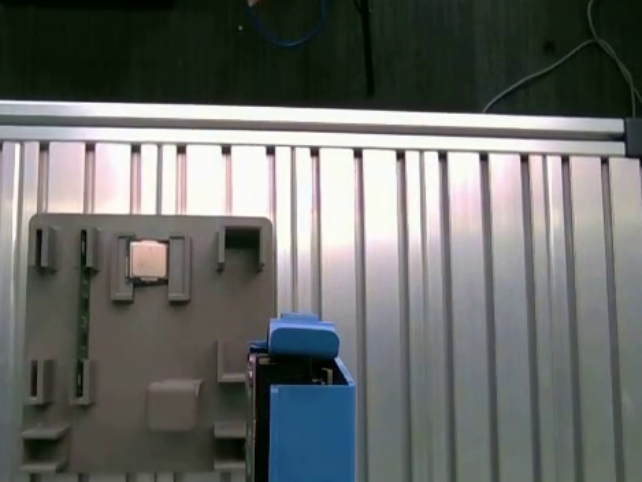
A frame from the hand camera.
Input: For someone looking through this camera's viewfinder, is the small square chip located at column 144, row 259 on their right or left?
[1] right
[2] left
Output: 2
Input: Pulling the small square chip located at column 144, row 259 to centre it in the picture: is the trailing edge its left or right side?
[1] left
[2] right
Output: 1
